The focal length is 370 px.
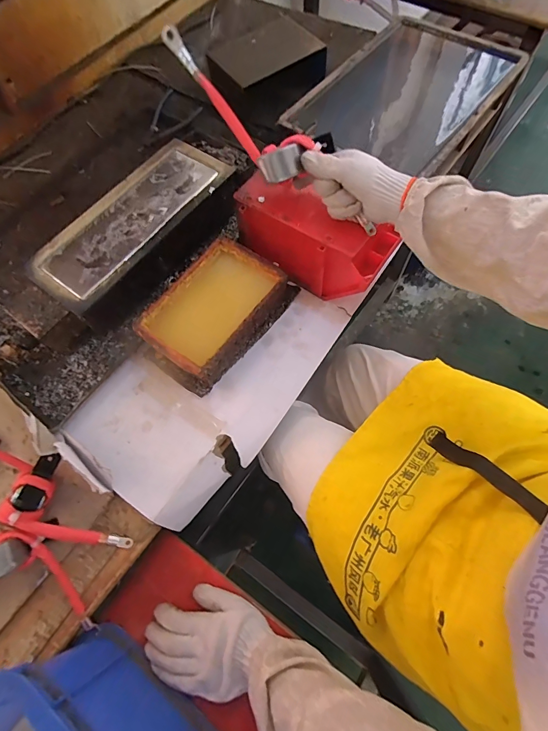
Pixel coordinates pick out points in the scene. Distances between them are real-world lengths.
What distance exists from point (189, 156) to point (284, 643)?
718 mm

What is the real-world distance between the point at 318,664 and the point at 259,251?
0.555 m

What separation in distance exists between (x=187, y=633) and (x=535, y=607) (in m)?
0.396

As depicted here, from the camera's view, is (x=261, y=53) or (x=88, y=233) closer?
(x=88, y=233)

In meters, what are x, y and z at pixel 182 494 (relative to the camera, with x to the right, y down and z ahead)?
(-0.123, 0.173, 0.490)

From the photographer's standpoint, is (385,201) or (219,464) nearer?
(385,201)

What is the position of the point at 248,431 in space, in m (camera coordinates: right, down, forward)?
(-0.036, 0.093, 0.513)

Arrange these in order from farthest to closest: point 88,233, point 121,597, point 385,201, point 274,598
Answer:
1. point 274,598
2. point 88,233
3. point 121,597
4. point 385,201

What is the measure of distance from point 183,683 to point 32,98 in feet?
3.723

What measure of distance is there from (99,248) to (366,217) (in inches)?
15.29

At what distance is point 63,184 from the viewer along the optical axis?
72.0cm

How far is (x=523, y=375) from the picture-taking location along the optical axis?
1.334m

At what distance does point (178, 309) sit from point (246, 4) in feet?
3.339

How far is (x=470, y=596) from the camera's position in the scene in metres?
0.379

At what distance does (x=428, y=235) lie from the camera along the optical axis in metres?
0.430

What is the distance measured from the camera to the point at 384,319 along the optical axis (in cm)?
146.2

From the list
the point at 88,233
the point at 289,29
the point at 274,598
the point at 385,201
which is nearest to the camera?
the point at 385,201

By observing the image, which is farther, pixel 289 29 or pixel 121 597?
pixel 289 29

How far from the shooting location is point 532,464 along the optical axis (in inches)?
16.73

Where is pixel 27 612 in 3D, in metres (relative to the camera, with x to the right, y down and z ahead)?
(-0.314, 0.315, 0.465)

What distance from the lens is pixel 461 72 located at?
0.769 metres

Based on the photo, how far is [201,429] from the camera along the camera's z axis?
51.3cm

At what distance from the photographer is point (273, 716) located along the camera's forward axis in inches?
14.37
